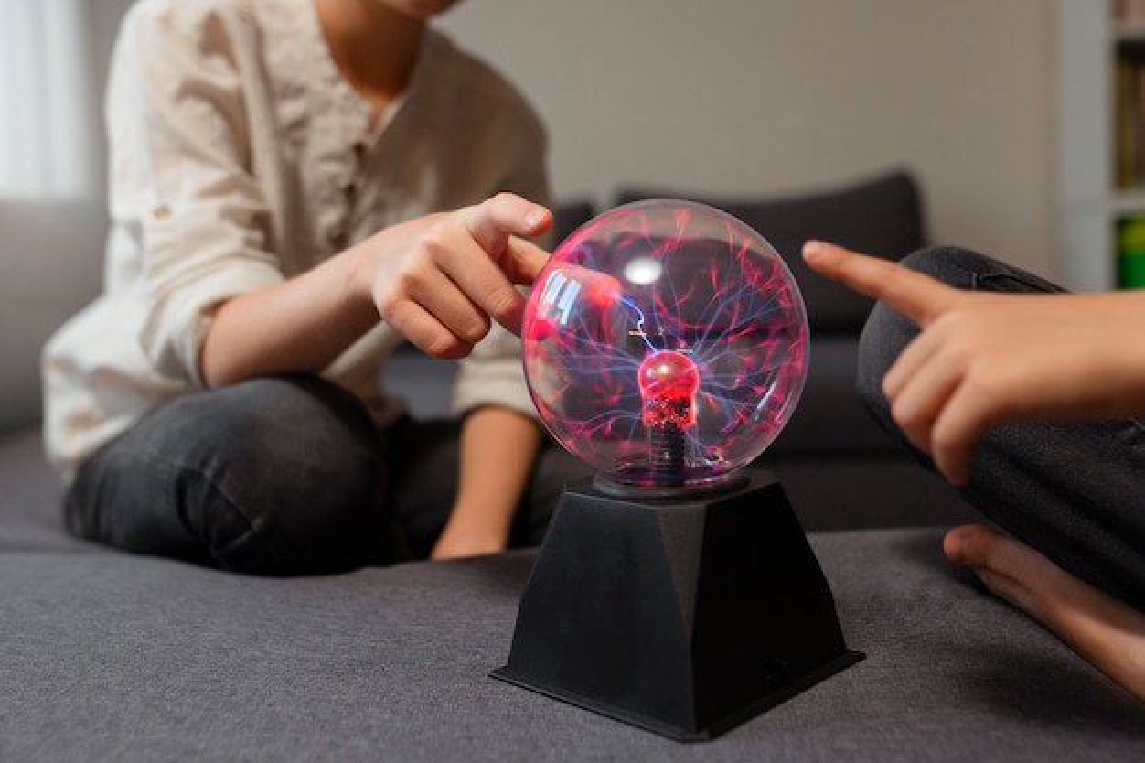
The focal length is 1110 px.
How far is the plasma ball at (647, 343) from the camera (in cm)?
72.8
